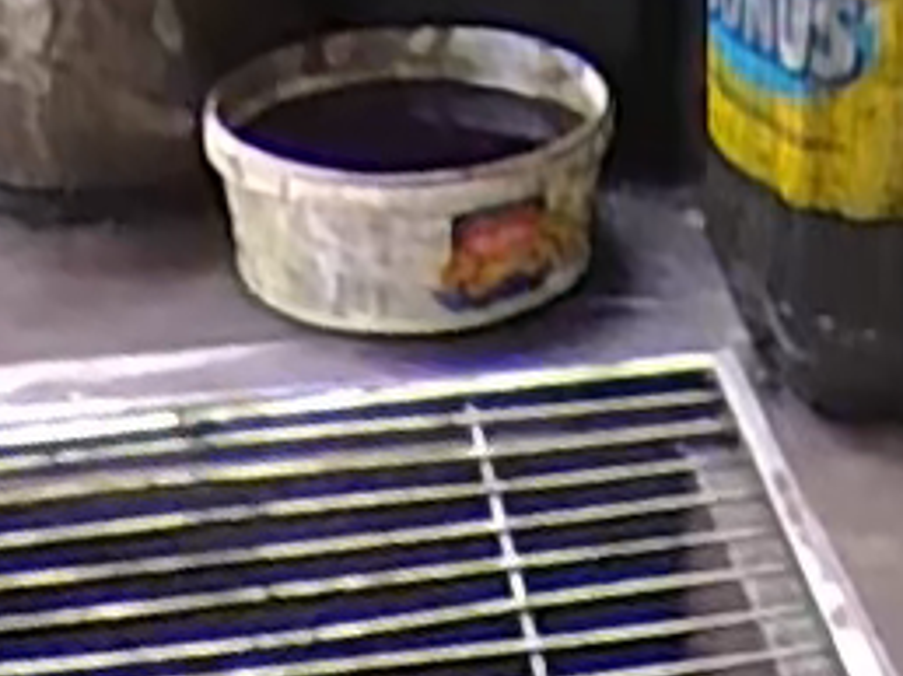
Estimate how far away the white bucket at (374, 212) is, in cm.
98.8
